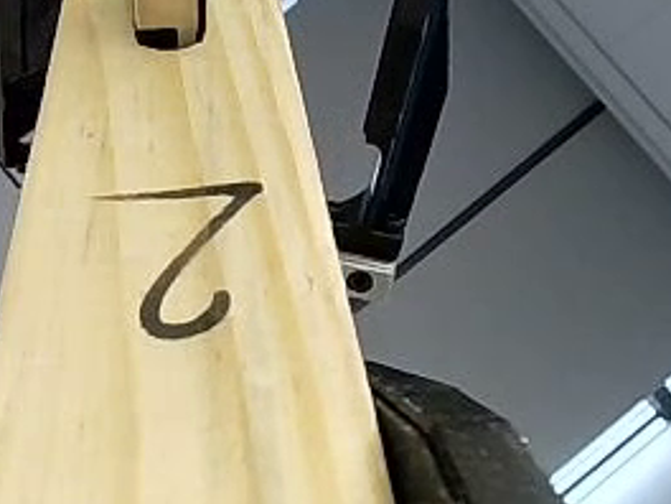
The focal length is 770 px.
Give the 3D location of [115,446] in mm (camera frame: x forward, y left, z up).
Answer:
(72, 21, -19)

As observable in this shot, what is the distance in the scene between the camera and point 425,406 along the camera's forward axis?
80 mm

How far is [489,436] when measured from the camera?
0.075 metres

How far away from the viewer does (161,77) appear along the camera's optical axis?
0.122 metres

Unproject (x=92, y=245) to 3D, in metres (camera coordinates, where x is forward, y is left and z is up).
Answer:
(0.094, 0.031, 0.001)

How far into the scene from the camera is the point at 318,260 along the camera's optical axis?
0.096 metres

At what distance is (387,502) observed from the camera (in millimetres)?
73

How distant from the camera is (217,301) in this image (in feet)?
0.293

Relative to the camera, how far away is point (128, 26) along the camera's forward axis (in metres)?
0.131

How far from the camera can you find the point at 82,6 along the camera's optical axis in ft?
0.438

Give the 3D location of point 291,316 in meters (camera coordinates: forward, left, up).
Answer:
(0.088, 0.005, -0.007)

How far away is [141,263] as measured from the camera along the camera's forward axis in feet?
0.304
